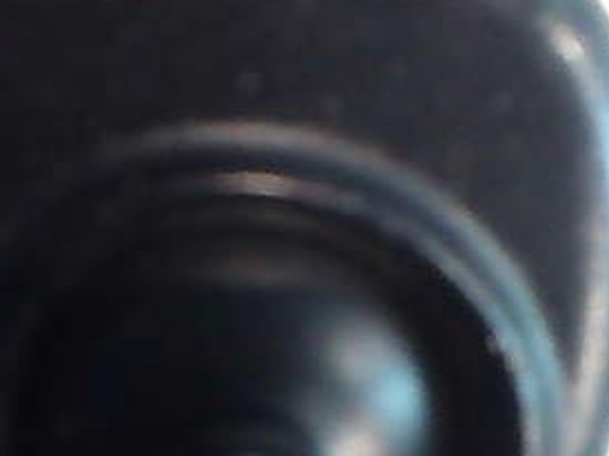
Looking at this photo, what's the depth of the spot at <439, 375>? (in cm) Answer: 5.2 centimeters
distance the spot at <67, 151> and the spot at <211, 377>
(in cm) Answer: 1.4 centimeters
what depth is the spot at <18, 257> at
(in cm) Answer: 5.3 centimeters
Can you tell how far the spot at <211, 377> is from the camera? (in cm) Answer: 5.1 centimeters
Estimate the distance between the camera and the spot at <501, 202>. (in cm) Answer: 5.2 centimeters
